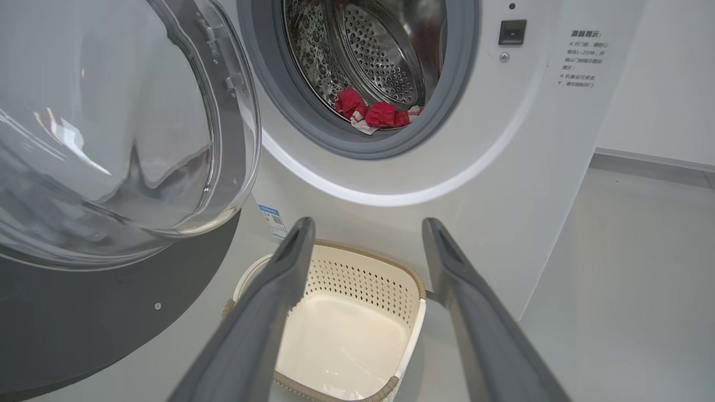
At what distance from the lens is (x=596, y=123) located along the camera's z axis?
223 mm

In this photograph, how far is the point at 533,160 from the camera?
0.876 feet

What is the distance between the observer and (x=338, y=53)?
0.641 m

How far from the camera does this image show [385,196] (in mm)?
412

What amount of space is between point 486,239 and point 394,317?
218 millimetres

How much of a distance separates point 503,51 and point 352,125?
0.793 ft

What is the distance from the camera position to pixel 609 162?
0.749 m

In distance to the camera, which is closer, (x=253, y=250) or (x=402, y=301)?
(x=402, y=301)

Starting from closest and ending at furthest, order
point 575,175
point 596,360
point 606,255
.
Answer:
point 575,175, point 596,360, point 606,255

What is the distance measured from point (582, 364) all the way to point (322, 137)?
52.1 centimetres

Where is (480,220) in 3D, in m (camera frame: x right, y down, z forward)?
(0.157, 0.027, 0.342)

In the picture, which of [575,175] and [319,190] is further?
[319,190]

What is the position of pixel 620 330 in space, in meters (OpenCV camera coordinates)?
(0.434, 0.214, 0.423)

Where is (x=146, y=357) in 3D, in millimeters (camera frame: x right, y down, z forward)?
(-380, 289, 486)

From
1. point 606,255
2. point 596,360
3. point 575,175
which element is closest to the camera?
point 575,175

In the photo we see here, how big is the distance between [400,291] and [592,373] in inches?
11.94

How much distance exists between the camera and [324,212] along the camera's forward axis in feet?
1.606

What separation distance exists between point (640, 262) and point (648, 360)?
0.210 meters

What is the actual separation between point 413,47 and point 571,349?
24.79 inches

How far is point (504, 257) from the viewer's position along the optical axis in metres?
0.358

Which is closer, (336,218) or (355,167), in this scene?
(355,167)

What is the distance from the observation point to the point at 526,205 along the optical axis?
0.299 metres

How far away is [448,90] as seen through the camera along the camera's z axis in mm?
279
